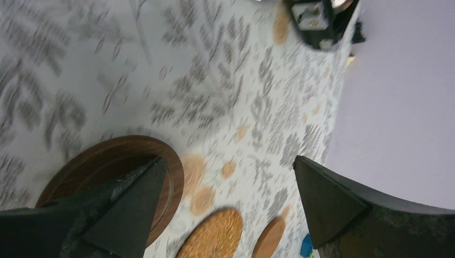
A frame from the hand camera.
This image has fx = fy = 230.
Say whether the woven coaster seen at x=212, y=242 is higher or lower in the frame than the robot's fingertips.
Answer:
lower
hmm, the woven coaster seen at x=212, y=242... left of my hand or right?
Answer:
left
